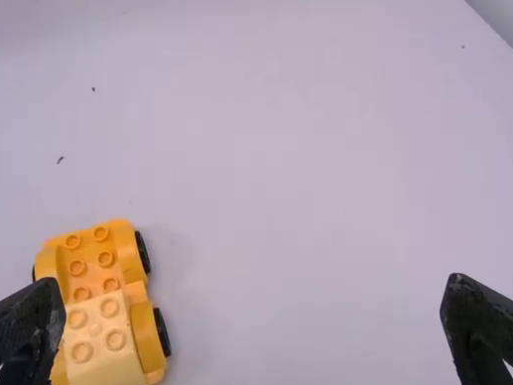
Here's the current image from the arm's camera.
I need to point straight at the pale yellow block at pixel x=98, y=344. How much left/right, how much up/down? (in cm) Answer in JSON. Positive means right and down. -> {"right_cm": -7.5, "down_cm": 9.1}
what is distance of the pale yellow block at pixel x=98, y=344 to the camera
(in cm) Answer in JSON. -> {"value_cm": 18.7}
